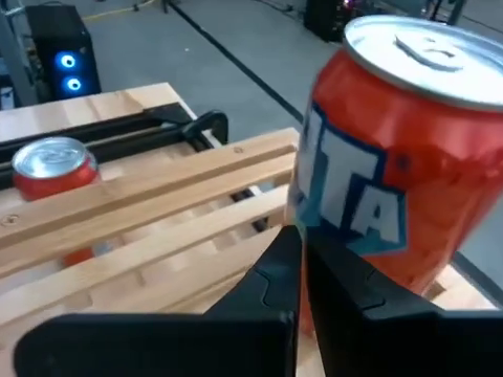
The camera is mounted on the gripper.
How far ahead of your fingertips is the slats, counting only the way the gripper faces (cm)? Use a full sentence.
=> The approach depth from the fingertips to the slats is about 7.4cm.
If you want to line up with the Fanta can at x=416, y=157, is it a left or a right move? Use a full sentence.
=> To bring the tool in line with the Fanta can at x=416, y=157, nudge it right.
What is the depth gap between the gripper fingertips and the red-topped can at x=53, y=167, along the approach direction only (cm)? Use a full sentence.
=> In the gripper's forward direction, the gap from the tips to the red-topped can at x=53, y=167 measures 17.5cm.
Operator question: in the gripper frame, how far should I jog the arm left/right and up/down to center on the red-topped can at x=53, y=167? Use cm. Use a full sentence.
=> It's 19.8cm to the left and 3.0cm down in the gripper's frame.
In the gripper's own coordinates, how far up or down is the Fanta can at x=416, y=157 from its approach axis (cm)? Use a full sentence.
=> To bring the jaws onto the Fanta can at x=416, y=157 vertically in the wrist view, the gripper should travel 3.1cm up.
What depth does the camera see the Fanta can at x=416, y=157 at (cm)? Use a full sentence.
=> The Fanta can at x=416, y=157 lies at roughly 8.9cm from the camera.
